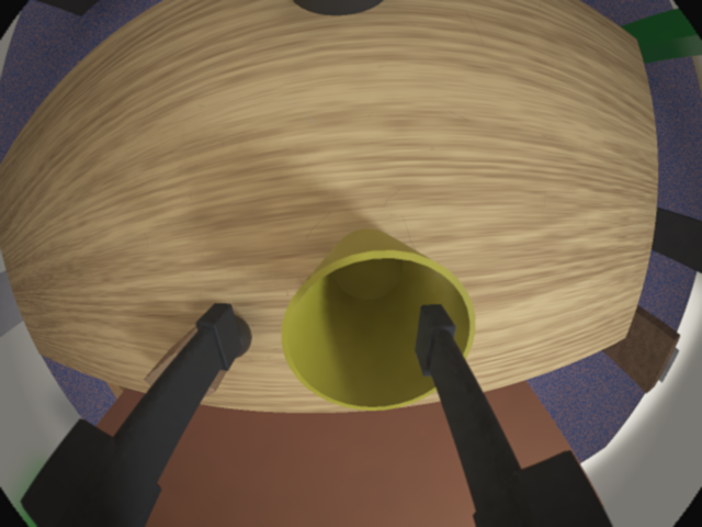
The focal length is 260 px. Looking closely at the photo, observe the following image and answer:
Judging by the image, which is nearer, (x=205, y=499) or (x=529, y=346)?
(x=529, y=346)

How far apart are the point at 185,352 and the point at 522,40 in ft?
1.099

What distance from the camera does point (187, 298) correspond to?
0.226 meters

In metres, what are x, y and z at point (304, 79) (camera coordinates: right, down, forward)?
(-0.036, -0.143, 0.164)

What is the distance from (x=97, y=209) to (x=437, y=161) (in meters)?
0.364

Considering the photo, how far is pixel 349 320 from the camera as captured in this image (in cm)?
18.9

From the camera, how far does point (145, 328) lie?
0.242 metres

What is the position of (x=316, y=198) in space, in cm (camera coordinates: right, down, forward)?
(-2.7, -5.1, 19.6)

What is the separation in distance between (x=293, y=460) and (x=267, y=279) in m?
0.529

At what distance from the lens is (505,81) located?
0.520 ft

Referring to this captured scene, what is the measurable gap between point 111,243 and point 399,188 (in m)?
0.316

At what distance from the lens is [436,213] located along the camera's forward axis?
0.654ft

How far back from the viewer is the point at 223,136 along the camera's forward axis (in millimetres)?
178

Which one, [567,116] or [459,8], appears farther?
[567,116]

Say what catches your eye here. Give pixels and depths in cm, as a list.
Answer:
- cup (370, 322): 19.2 cm

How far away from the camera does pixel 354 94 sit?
0.555ft

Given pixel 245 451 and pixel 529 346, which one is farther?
pixel 245 451

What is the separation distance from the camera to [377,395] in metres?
0.132
